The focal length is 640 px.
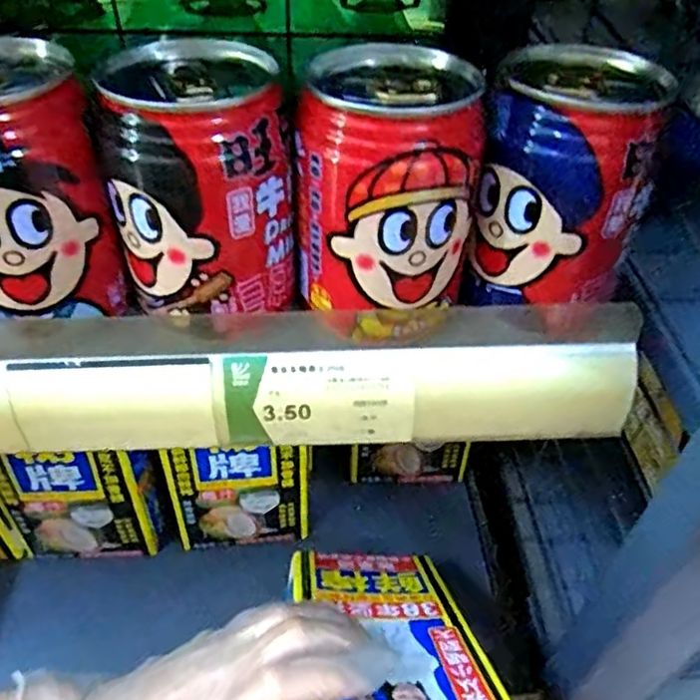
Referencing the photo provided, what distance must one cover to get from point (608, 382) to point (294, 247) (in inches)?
5.07

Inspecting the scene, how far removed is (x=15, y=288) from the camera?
0.22 metres

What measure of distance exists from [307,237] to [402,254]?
37 millimetres

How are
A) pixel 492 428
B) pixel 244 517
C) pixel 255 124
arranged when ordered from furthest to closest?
1. pixel 244 517
2. pixel 492 428
3. pixel 255 124

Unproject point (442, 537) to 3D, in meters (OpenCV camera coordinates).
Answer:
(0.073, 0.149, 0.511)

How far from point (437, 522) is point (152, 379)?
0.34m

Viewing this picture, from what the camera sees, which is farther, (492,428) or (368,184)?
(492,428)

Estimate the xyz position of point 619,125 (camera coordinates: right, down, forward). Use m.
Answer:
(0.084, -0.070, 0.201)

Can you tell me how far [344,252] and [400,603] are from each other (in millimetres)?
230

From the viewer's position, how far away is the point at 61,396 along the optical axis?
22.8 cm

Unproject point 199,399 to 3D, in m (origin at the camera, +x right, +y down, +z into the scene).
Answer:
(-0.054, 0.018, 0.233)

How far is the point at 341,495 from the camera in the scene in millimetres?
521

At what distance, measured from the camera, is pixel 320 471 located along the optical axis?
524 mm

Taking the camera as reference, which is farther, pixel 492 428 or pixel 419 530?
pixel 419 530

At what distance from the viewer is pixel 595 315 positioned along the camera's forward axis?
249mm

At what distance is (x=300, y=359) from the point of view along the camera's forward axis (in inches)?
9.18

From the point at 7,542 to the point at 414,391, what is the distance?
0.36 meters

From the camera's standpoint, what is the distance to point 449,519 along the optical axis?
0.52m

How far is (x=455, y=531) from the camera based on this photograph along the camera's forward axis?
1.681 ft

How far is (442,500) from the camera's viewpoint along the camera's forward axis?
1.714 feet

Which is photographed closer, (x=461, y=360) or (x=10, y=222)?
(x=10, y=222)

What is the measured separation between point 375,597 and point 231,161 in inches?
10.61

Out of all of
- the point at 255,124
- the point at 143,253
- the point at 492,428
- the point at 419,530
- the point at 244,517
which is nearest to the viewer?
the point at 255,124
